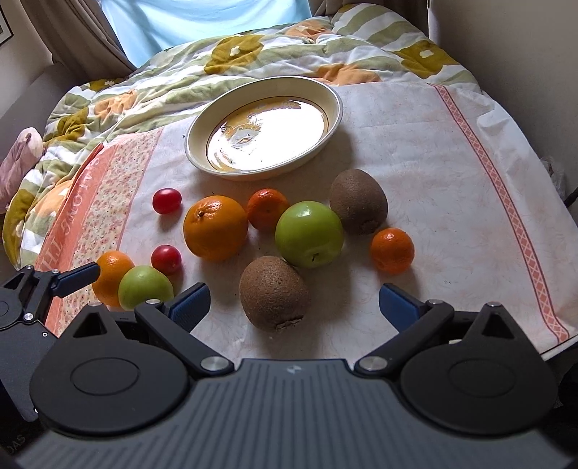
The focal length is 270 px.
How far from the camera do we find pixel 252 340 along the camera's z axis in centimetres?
20.6

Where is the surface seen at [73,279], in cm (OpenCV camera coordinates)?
(-17.3, 4.6, 15.7)

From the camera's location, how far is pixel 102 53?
1.052m

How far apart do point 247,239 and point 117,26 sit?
1.773 metres

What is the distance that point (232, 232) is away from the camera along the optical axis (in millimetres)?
229

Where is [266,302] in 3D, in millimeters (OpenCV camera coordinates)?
(-18, 57, 181)

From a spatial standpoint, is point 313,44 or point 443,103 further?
point 313,44

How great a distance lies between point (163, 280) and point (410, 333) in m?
0.214

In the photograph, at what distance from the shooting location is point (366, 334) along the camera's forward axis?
0.193 m

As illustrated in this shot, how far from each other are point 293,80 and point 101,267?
0.345m

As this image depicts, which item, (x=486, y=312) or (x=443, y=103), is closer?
(x=486, y=312)

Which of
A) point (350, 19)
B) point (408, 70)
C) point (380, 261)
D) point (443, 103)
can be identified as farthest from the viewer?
point (350, 19)

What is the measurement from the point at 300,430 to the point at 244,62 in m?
0.999

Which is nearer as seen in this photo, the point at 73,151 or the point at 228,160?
the point at 228,160

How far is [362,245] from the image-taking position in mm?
234

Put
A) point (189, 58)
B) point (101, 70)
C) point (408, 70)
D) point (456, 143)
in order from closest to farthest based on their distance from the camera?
point (456, 143) < point (408, 70) < point (189, 58) < point (101, 70)

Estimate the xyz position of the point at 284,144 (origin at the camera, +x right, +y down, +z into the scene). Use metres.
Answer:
(-0.009, -0.092, 0.314)

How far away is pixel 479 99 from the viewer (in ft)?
0.959

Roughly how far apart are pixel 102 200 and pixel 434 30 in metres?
1.518

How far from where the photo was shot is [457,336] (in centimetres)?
7.5

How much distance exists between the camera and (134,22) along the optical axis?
1073 mm

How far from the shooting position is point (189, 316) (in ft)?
0.348

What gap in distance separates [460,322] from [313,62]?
0.856 meters
